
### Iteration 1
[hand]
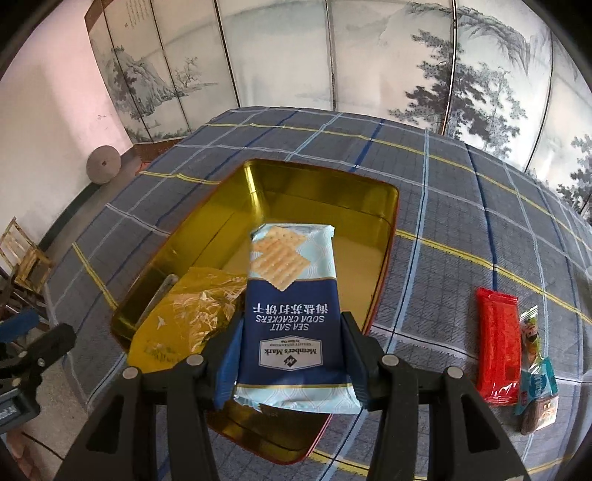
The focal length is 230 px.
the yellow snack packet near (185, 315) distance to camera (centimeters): 12

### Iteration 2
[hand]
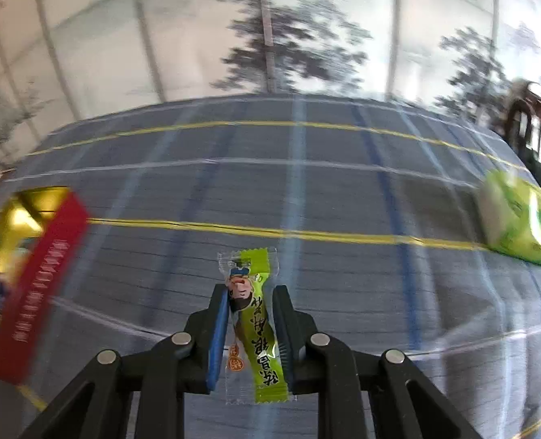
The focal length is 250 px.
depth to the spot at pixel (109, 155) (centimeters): 35
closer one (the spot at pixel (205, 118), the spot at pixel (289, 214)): spot at pixel (289, 214)
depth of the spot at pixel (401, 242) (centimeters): 21
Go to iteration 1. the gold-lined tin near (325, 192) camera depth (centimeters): 24
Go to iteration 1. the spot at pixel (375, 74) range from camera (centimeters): 65
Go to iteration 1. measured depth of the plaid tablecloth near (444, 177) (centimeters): 28
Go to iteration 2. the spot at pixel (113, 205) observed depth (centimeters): 26
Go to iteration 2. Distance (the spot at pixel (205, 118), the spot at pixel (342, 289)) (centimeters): 36
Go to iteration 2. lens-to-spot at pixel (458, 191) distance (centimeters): 26
